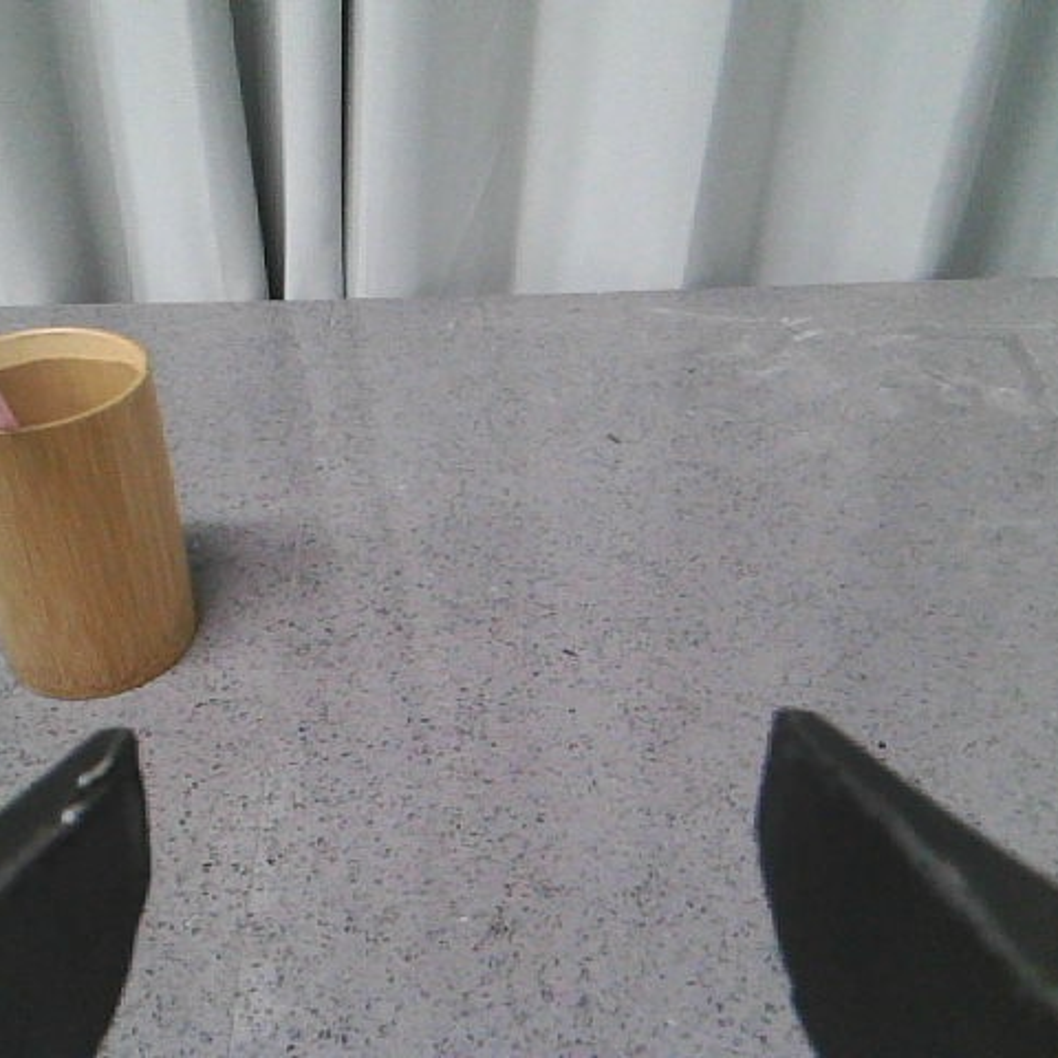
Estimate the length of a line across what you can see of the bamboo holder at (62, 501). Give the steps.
Real size ≈ 14.7 cm
Edges: (10, 333), (144, 681)
Size in the image = sqrt((144 - 10)^2 + (681 - 333)^2) = 373 px
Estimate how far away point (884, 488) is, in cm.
55.7
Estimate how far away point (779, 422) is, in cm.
61.3
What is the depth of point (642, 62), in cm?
68.0
